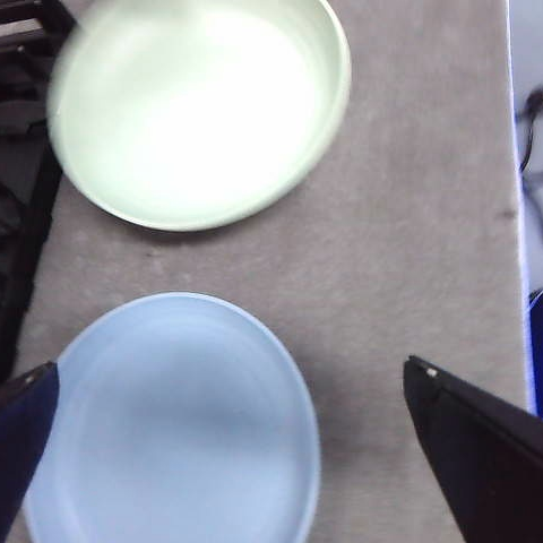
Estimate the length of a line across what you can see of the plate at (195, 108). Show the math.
Actual size ≈ 24.2 cm
Edges: (49, 115), (342, 115)
Size in the image = 342 - 49 = 293 px
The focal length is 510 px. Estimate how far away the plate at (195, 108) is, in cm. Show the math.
Depth = focal length * actual size / size in the image = 510 * 24.2 / 293 = 42.1 cm
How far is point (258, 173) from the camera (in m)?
0.388
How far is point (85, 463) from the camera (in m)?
0.358
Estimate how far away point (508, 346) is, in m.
0.293
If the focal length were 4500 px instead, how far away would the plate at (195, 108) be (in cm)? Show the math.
Depth = focal length * actual size / size in the image = 4500 * 24.2 / 293 = 371.7 cm
